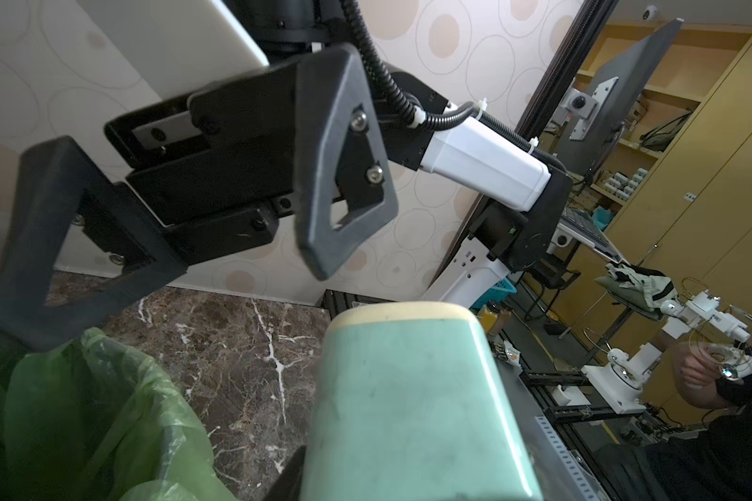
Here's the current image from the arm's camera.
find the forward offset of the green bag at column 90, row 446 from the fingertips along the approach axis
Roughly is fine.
4 inches
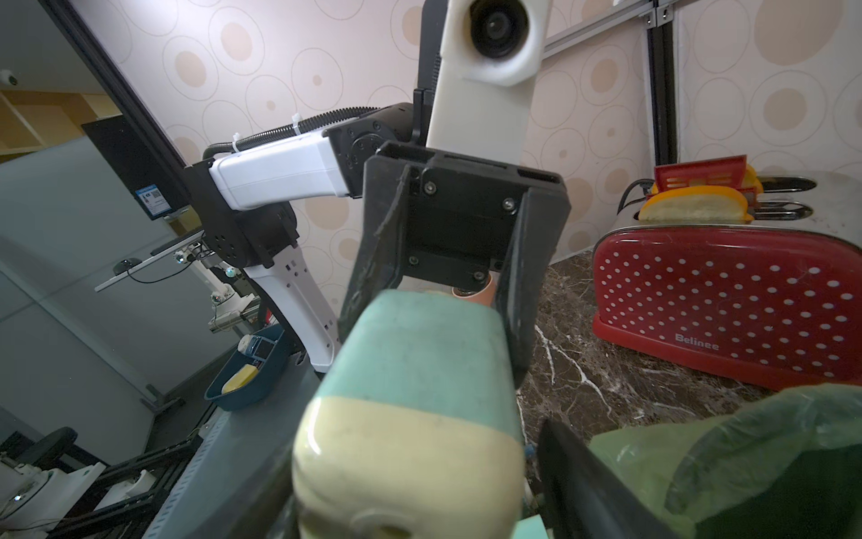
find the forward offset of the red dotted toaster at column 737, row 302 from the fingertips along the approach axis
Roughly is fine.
9 inches
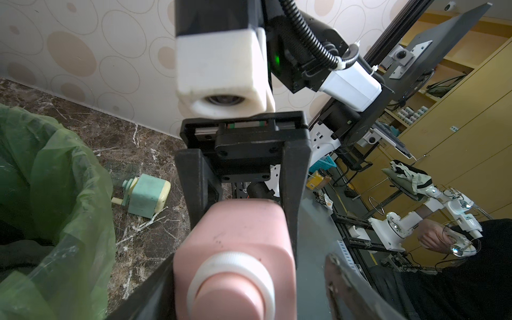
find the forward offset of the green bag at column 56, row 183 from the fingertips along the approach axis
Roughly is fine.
4 inches
